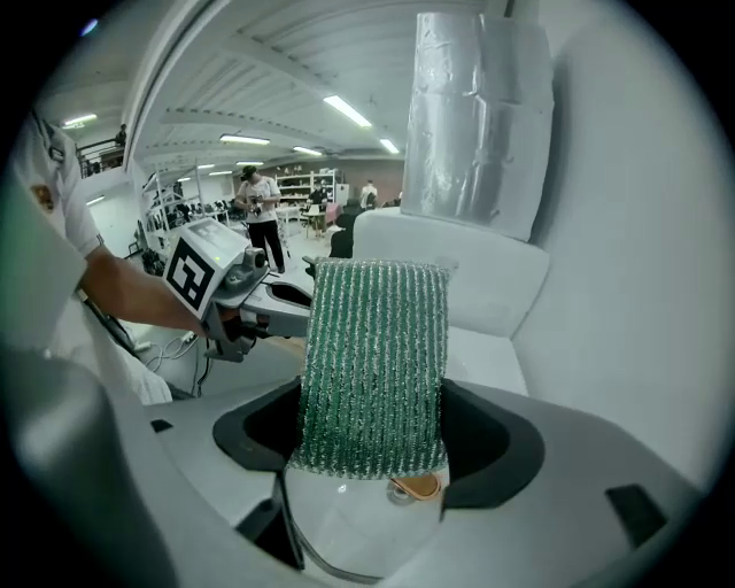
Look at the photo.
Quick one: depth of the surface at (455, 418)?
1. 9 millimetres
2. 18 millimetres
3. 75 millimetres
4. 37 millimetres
3. 75 millimetres
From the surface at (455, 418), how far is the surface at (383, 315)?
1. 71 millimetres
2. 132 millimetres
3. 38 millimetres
1. 71 millimetres
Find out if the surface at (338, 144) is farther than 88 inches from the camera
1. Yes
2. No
1. Yes
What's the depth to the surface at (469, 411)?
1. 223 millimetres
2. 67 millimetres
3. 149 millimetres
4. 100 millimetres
2. 67 millimetres
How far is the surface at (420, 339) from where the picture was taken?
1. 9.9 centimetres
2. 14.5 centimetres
1. 9.9 centimetres
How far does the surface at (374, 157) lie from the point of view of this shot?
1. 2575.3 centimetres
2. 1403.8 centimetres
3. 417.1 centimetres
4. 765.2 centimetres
3. 417.1 centimetres
